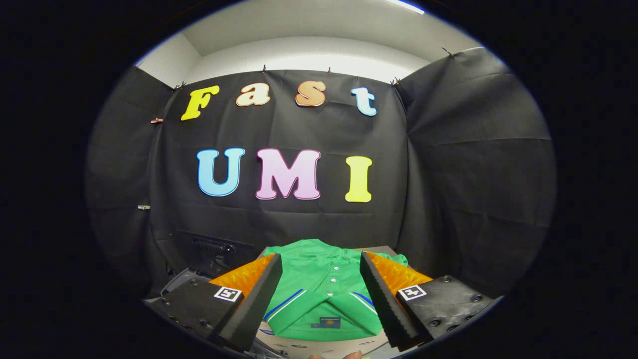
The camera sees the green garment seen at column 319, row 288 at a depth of 21.6 cm.
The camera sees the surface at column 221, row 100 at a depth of 80.7 cm.
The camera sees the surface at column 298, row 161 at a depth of 90.9 cm.
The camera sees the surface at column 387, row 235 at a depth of 94.6 cm.
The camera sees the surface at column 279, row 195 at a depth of 88.6 cm.
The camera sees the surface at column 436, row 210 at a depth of 70.9 cm.
